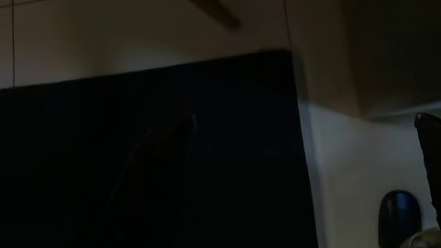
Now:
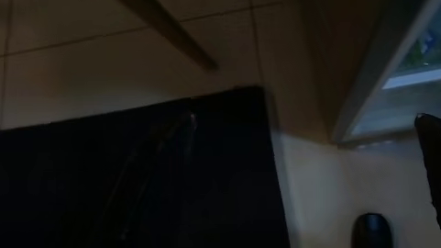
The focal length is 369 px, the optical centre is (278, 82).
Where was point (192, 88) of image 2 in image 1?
[214, 49]
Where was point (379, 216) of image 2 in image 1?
[408, 195]
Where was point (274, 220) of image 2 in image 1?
[299, 193]
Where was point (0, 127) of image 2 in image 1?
[13, 83]
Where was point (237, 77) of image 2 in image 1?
[263, 39]
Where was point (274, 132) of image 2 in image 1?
[302, 102]
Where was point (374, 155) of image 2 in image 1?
[409, 131]
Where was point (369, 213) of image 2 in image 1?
[398, 191]
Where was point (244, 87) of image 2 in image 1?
[270, 51]
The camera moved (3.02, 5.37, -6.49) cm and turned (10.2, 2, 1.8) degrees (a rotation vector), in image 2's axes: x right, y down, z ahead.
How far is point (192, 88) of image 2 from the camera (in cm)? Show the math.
Match in image 1: (214, 49)
Lens distortion: small
Without the rotation = (214, 49) rotated by (-10.2, -2, -1.8) degrees = (201, 117)
Disparity in y = 117 - 88 = 29 px
Pixels from centre = 117 - 82 = 35 px
Depth = (focal length * move down - pixels from centre * move ahead) / disparity = (369 * 5.37 - 35 * (-6.49)) / 29 = (1981.53 - (-227.15)) / 29 = 2208.68 / 29 = 76.2 cm
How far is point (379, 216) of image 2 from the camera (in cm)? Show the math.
Match in image 1: (408, 195)
Lens distortion: small
Without the rotation = (408, 195) rotated by (-10.2, -2, -1.8) degrees = (407, 266)
Disparity in y = 266 - 216 = 50 px
Pixels from centre = 266 - 82 = 184 px
Depth = (focal length * move down - pixels from centre * move ahead) / disparity = (369 * 5.37 - 184 * (-6.49)) / 50 = (1981.53 - (-1194.16)) / 50 = 3175.69 / 50 = 63.5 cm
